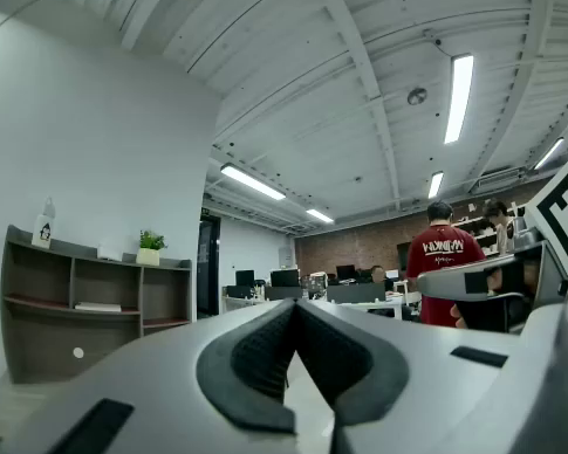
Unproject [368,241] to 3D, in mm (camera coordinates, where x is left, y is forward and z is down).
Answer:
(-2362, 4655, 433)

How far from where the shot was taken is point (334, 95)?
4.877 ft

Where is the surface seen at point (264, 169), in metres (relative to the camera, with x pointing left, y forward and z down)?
(0.324, 2.724, -0.929)

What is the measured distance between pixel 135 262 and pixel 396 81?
2.530m

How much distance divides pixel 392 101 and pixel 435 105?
61.4 cm

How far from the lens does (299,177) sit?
118.04 inches

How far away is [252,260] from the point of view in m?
4.655

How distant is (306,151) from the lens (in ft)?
7.700

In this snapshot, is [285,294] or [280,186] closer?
[285,294]

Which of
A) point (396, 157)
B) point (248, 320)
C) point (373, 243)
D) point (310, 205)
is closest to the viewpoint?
point (248, 320)

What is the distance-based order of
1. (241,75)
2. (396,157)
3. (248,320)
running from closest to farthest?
(248,320)
(241,75)
(396,157)

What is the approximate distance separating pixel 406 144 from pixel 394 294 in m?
2.193

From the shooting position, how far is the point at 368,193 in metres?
3.615

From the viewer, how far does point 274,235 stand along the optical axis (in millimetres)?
5529

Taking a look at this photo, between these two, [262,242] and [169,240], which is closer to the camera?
[169,240]

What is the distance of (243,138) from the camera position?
6.755 feet

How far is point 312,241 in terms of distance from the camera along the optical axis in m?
5.534

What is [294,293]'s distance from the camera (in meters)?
2.667

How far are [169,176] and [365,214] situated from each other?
4855 mm

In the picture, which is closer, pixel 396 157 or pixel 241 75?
pixel 241 75

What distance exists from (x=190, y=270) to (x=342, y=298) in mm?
1986

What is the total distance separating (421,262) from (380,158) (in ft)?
6.733

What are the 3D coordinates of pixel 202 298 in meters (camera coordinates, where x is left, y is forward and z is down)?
(1.883, 3.751, 1.673)
